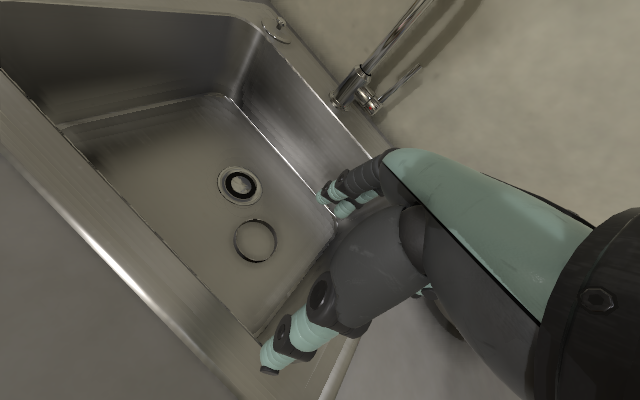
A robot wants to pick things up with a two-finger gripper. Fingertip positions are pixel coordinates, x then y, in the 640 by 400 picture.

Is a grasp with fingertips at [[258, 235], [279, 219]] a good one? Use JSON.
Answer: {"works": true}

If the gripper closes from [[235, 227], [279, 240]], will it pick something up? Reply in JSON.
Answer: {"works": false, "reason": "blocked"}

